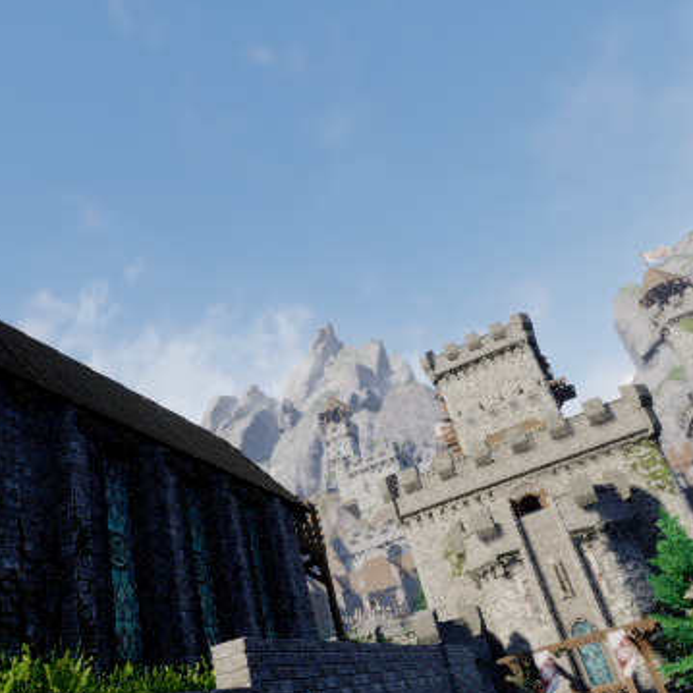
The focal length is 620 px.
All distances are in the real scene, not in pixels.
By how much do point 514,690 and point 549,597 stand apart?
716 cm

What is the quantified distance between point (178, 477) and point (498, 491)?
3639 centimetres

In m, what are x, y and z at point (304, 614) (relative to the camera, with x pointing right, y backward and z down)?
(-1.44, -19.52, 8.96)

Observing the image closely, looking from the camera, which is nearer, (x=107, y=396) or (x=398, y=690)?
(x=398, y=690)

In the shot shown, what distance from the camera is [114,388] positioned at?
17.3 metres

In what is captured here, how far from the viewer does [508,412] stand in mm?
61107

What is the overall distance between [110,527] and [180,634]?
2.80 metres

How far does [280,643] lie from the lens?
8404 mm

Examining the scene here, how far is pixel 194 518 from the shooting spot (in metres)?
16.1

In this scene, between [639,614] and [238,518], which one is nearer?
[238,518]

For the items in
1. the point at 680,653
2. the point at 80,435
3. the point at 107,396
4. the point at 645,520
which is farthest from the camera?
the point at 645,520

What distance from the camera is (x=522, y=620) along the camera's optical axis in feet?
131

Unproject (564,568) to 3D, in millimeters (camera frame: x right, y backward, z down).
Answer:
(14430, -40260, 14993)

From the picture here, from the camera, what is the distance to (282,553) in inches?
758

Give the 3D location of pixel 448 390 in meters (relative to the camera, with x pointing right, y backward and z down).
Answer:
(10.47, -64.47, 5.05)

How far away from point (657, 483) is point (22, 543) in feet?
143

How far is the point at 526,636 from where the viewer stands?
129ft

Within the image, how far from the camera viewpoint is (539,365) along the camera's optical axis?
204 ft

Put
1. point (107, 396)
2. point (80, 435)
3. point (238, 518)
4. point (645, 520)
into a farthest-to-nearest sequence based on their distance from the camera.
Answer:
point (645, 520)
point (238, 518)
point (107, 396)
point (80, 435)

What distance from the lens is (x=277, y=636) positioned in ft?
56.9

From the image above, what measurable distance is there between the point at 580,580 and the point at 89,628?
119 feet

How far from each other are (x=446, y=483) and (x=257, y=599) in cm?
3405
